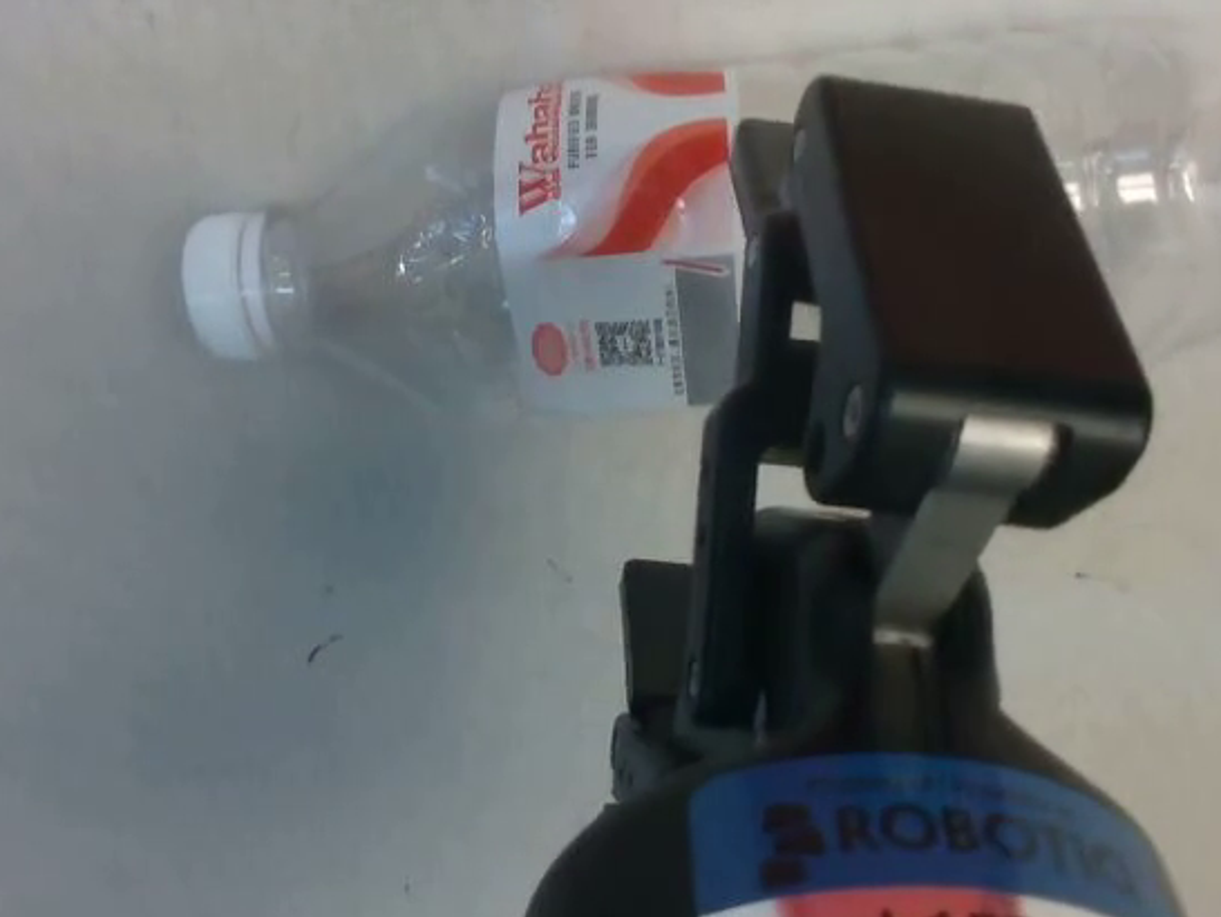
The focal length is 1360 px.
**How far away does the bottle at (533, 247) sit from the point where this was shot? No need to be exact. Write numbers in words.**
Two hundred sixty-five millimetres

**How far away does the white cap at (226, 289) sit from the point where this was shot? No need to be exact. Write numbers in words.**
Two hundred ninety-one millimetres

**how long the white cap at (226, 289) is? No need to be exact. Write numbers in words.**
Thirty-one millimetres

